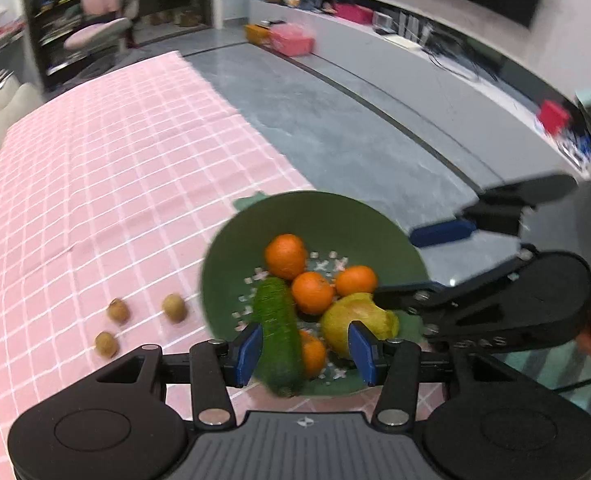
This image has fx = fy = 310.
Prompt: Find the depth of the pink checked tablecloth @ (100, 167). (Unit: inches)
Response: Approximately 17.2 inches.

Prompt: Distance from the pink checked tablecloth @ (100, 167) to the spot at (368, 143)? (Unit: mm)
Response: Somewhere around 1034 millimetres.

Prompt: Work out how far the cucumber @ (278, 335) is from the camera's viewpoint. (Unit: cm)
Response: I'd say 20.0 centimetres.

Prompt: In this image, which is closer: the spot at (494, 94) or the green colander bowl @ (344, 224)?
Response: The green colander bowl @ (344, 224) is in front.

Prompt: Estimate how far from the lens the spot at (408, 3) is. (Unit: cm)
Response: I'd estimate 128.2 centimetres.

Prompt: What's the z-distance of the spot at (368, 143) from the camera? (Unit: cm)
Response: About 120.1 centimetres from the camera.

